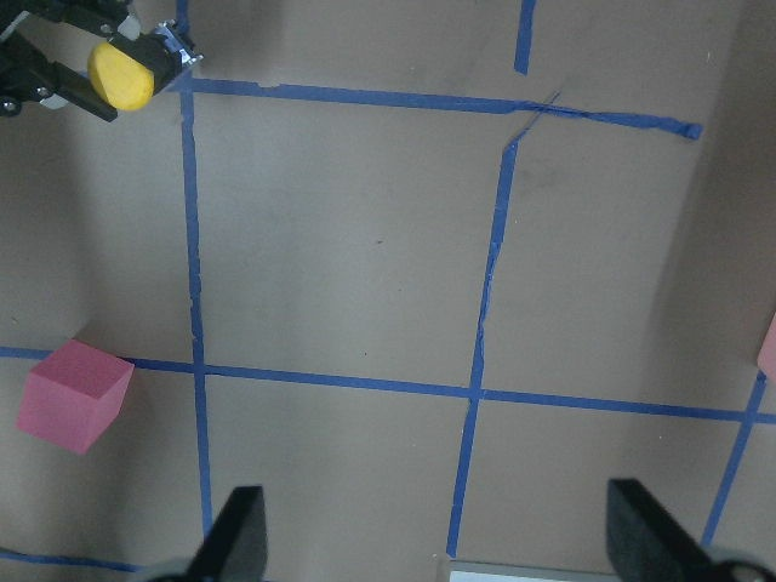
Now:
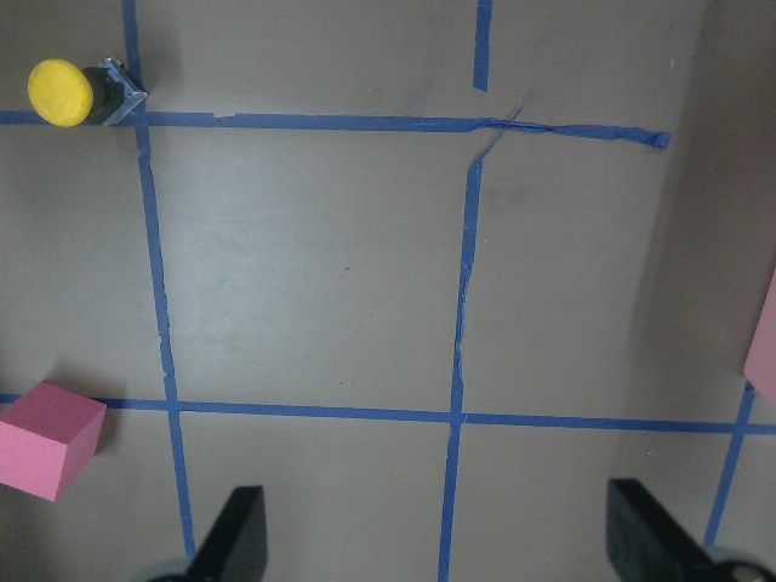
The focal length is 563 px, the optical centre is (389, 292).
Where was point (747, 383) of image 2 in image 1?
[759, 373]
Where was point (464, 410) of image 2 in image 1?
[484, 386]
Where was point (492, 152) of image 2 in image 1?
[528, 134]
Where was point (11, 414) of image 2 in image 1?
[43, 368]
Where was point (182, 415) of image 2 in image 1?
[208, 378]
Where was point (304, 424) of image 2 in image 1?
[327, 393]
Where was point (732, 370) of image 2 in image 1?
[746, 360]
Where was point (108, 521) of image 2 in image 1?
[128, 480]
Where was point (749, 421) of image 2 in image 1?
[759, 410]
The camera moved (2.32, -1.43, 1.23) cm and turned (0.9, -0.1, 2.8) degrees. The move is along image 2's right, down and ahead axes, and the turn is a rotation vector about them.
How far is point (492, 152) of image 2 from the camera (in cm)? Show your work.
Match in image 1: (528, 134)
Lens distortion: small
Corrected for the turn = (528, 134) rotated by (-0.9, 0.1, -2.8) degrees = (521, 137)
Parallax in x = 521 − 492 = 29 px
Pixels from centre = 521 − 389 = 132 px
Depth = (focal length × move right − pixels from centre × move ahead) / parallax = (563 × 2.32 − 132 × 1.23) / 29 = (1306.16 − 162.36) / 29 = 1143.8 / 29 = 39.4 cm
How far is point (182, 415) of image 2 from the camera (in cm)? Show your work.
Match in image 1: (208, 378)
Lens distortion: small
Corrected for the turn = (208, 378) rotated by (-0.9, 0.1, -2.8) degrees = (213, 396)
Parallax in x = 213 − 182 = 31 px
Pixels from centre = 213 − 389 = -176 px
Depth = (focal length × move right − pixels from centre × move ahead) / parallax = (563 × 2.32 − (-176) × 1.23) / 31 = (1306.16 − (-216.48)) / 31 = 1522.64 / 31 = 49.1 cm
